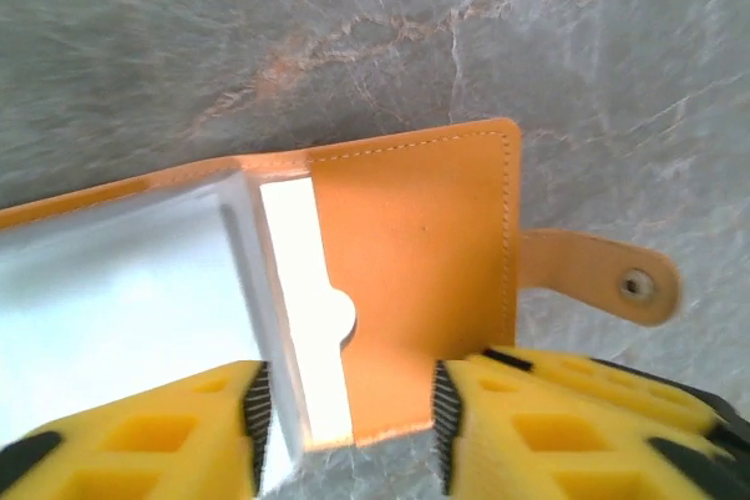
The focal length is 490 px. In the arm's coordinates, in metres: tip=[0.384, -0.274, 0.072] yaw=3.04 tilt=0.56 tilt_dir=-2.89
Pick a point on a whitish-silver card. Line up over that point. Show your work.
Whitish-silver card: pixel (304, 276)
Where the gripper would land: (263, 290)
Gap right in the image ≈ 0.011 m
Gap up in the image ≈ 0.002 m
Image right, in the arm's axes = (cos(yaw), sin(yaw)) = (cos(3.04), sin(3.04)) = (-0.995, 0.101)
Image up, in the arm's axes = (-sin(yaw), cos(yaw)) = (-0.101, -0.995)
Move = gap right × image right + gap up × image up = 0.011 × (-0.995, 0.101) + 0.002 × (-0.101, -0.995) = (-0.011, -0.001) m
New position = tip + move = (0.384, -0.274) + (-0.011, -0.001) = (0.373, -0.275) m
Distance to move = √((-0.011)² + (-0.001)²) = 0.011 m
Already lined up (within 0.02 m)? 0.011 < 0.02, so yes
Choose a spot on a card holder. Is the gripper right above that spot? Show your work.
Card holder: pixel (415, 250)
Where the gripper would land: (263, 290)
Gap right in the image ≈ 0.043 m
Gap up in the image ≈ 0.006 m
Image right, in the arm's axes = (cos(yaw), sin(yaw)) = (cos(3.04), sin(3.04)) = (-0.995, 0.101)
Image up, in the arm's axes = (-sin(yaw), cos(yaw)) = (-0.101, -0.995)
Move = gap right × image right + gap up × image up = 0.043 × (-0.995, 0.101) + 0.006 × (-0.101, -0.995) = (-0.043, -0.002) m
New position = tip + move = (0.384, -0.274) + (-0.043, -0.002) = (0.341, -0.276) m
Distance to move = √((-0.043)² + (-0.002)²) = 0.043 m
Lined up (within 0.02 m)? 0.043 ≥ 0.02, so no
